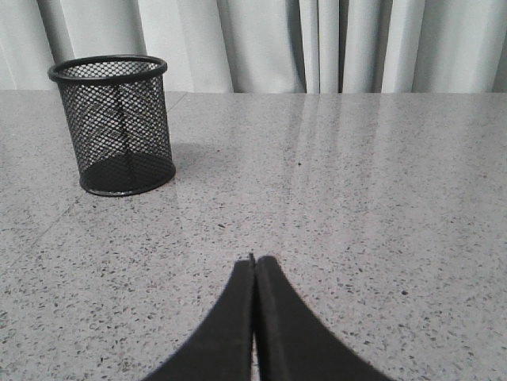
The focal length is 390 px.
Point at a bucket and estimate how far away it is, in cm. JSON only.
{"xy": [117, 124], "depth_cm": 29.9}
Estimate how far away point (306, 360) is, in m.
0.065
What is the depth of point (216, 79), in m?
0.612
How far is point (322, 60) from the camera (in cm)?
59.1
